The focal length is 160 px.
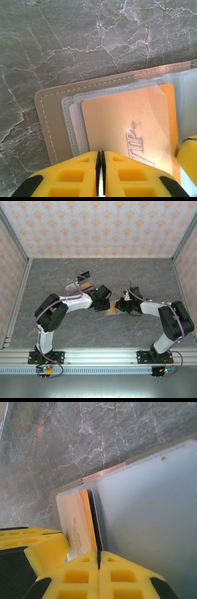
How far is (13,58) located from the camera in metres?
0.078

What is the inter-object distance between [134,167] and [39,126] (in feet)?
0.176

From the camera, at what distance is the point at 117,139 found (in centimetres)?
9.5

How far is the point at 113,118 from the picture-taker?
0.093 meters

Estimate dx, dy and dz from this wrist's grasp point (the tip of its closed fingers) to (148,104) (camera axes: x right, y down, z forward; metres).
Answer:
(0.029, -0.032, 0.003)

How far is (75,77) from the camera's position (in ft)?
0.300

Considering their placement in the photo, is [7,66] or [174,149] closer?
[7,66]

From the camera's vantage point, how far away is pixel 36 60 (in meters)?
0.082

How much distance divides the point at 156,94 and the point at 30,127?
0.074 metres

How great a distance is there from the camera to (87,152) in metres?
0.093

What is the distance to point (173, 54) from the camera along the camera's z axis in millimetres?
115

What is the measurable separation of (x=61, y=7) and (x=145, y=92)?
0.212 ft

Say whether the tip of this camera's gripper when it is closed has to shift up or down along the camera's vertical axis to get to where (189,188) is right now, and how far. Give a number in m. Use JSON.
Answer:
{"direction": "down", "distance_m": 0.033}

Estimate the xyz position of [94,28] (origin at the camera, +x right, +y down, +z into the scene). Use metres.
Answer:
(-0.002, -0.040, 0.091)

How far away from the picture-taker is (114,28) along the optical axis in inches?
3.75

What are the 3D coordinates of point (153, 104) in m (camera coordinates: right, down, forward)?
(0.033, 0.004, 0.097)

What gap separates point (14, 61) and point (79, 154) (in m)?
0.060

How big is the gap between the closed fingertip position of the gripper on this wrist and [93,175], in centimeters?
3.0

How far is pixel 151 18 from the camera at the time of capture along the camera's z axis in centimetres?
10.3

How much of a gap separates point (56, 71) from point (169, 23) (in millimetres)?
83

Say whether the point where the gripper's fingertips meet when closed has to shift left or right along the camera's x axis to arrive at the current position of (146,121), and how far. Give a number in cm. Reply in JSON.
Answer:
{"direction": "right", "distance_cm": 2.7}

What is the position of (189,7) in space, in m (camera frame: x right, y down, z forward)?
(0.065, -0.064, 0.114)

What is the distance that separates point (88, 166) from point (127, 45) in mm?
73
